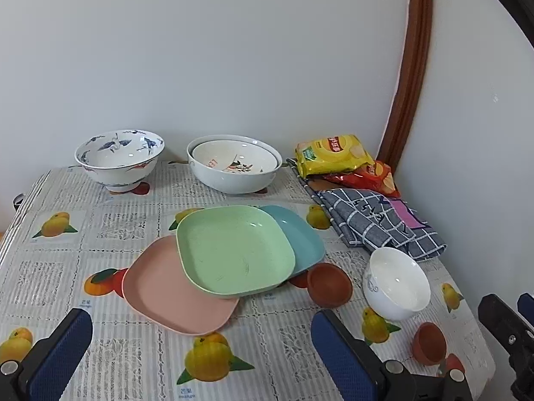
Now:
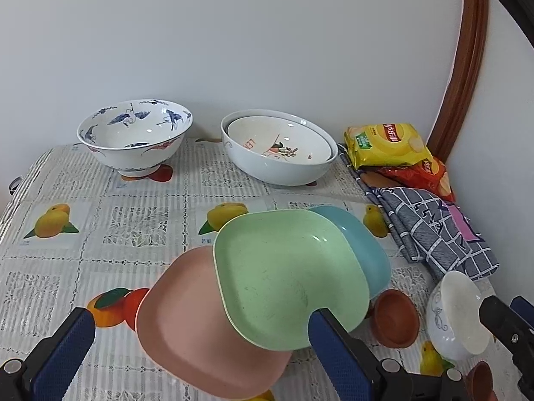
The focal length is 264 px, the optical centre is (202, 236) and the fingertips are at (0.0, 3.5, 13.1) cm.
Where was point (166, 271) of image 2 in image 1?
[144, 252]
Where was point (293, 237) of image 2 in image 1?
[235, 224]
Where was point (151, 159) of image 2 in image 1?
[132, 176]
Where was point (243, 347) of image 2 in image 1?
[201, 301]
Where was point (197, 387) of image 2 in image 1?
[169, 331]
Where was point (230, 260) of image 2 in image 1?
[189, 242]
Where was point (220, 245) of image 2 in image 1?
[181, 232]
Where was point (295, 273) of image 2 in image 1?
[238, 249]
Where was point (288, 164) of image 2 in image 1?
[239, 175]
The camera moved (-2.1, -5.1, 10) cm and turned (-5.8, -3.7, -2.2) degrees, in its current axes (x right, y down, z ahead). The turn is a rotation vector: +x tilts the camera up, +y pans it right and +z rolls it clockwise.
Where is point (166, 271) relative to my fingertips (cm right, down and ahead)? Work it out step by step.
Match in image 1: (144, 252)
Lens distortion: small
Corrected for the turn = (144, 252) rotated by (5.8, 3.7, 2.2) degrees = (162, 223)
Shift in y = 223 - 271 = -48 px
Pixels from centre = 223 - 236 = -13 px
Depth = (focal length * move down - pixels from centre * move ahead) / shift = (264 * (-5.1) - (-13) * 10) / (-48) = (-1346.4 - (-130)) / (-48) = -1216.4 / (-48) = 25.3 cm
Right of the camera = (x - centre x) * depth / focal length = (166 - 202) * 25.3 / 264 = -3.5 cm
Down from the camera = (y - centre y) * depth / focal length = (271 - 236) * 25.3 / 264 = 3.4 cm
Offset = (right, down, depth) - fingertips = (-3.5, 3.4, 25.3) - (0.0, 3.5, 13.1) = (-3.5, -0.1, 12.2) cm
Between the fingers? no
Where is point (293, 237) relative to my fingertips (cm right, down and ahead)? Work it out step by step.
Match in image 1: (235, 224)
Lens distortion: small
Corrected for the turn = (235, 224) rotated by (5.8, 3.7, 2.2) degrees = (254, 198)
Shift in x = 254 - 293 = -39 px
Pixels from centre = 254 - 202 = 52 px
Depth = (focal length * move right - pixels from centre * move ahead) / shift = (264 * (-2.1) - 52 * 10) / (-39) = (-554.4 - 520) / (-39) = -1074.4 / (-39) = 27.5 cm
Right of the camera: about 9.9 cm
Down from the camera: about 0.1 cm
Offset = (right, down, depth) - fingertips = (9.9, 0.1, 27.5) - (0.0, 3.5, 13.1) = (9.9, -3.4, 14.4) cm
Between the fingers? no
